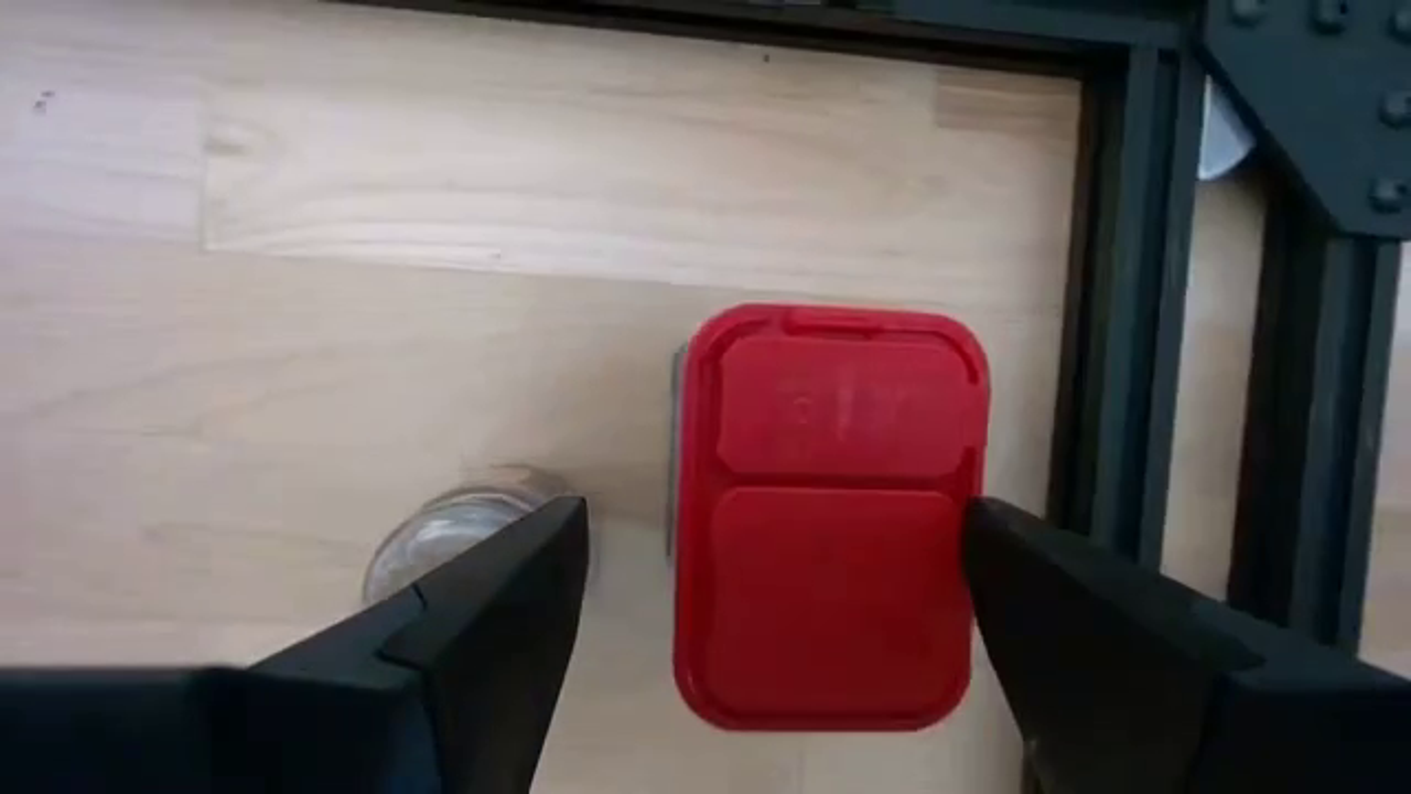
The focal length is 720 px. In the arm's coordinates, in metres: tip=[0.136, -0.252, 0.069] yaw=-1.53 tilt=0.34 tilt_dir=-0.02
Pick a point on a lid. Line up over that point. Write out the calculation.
Lid: pixel (834, 395)
Going straight down, the gripper lands at: (777, 521)
Offset right in the image: about 0.009 m
Offset up in the image: about 0.020 m
Image right, in the arm's axes = (cos(yaw), sin(yaw)) = (cos(-1.53), sin(-1.53)) = (0.041, -0.999)
Image up, in the arm's axes = (-sin(yaw), cos(yaw)) = (0.999, 0.041)
Move = offset right * image right + offset up * image up = 0.009 * (0.041, -0.999) + 0.020 * (0.999, 0.041) = (0.020, -0.008) m
New position = tip + move = (0.136, -0.252) + (0.020, -0.008) = (0.156, -0.260) m
Distance to move = sqrt(0.020^2 + (-0.008)^2) = 0.022 m
Lined up before moving (within 0.02 m)? 0.022 >= 0.02, so no
